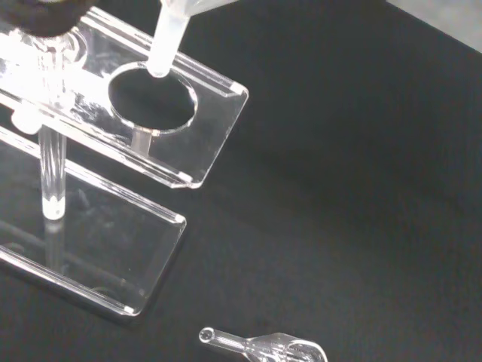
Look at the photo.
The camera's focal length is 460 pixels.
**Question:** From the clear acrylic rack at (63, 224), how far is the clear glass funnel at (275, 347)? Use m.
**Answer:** around 0.195 m

